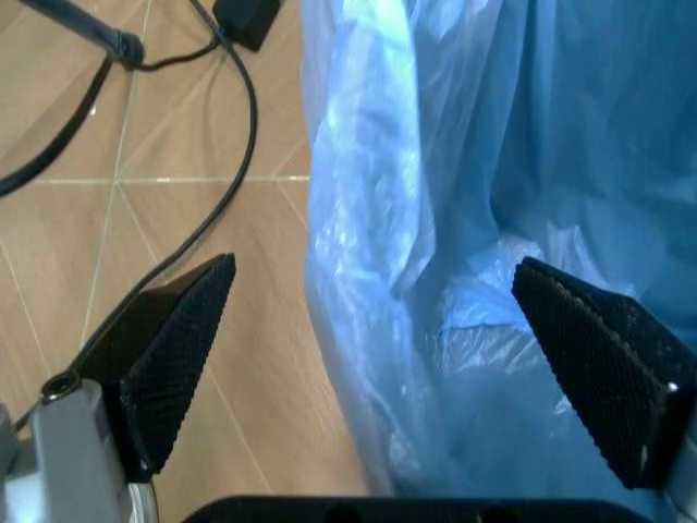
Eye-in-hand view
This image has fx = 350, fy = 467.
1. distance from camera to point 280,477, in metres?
approximately 0.305 metres
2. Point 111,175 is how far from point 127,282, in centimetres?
approximately 10.5 centimetres
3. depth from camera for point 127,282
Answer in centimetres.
approximately 37.2 centimetres
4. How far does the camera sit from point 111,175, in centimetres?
approximately 40.5 centimetres
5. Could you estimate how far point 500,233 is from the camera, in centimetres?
approximately 25.0 centimetres
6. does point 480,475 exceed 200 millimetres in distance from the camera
yes
